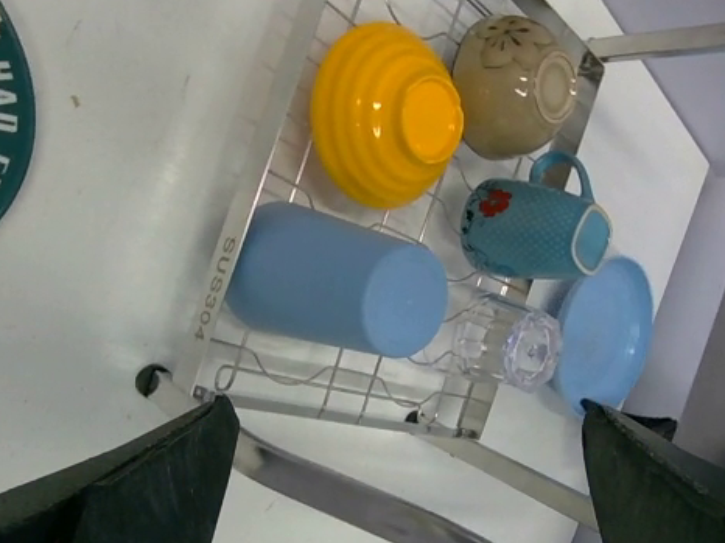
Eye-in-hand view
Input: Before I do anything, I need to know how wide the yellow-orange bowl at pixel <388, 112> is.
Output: approximately 109 millimetres
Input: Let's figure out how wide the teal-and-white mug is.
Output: approximately 113 millimetres
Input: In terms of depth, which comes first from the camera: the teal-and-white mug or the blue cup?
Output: the blue cup
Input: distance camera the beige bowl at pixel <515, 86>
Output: approximately 446 millimetres
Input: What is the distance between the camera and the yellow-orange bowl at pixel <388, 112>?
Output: approximately 387 millimetres
